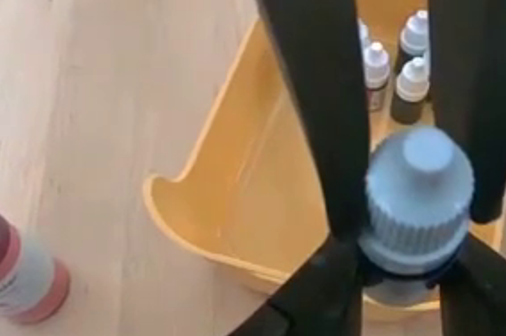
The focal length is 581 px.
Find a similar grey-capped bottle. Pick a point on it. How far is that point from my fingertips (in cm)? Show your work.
Where the fingertips would meet: at (393, 270), depth: about 10.9 cm
Similar grey-capped bottle: at (417, 202), depth: about 8.2 cm
Ahead = object depth - fingertip depth = 8.2 - 10.9 = -2.7 cm
Right of the fingertips: about 0.1 cm
Down from the fingertips: about -1.4 cm
Straight-line distance = sqrt(ahead^2 + right^2 + down^2) = sqrt((-2.7)^2 + 0.1^2 + (-1.4)^2) = 3.0 cm
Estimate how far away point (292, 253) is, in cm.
30.2
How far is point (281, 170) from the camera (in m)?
0.324
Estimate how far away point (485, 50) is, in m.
0.080
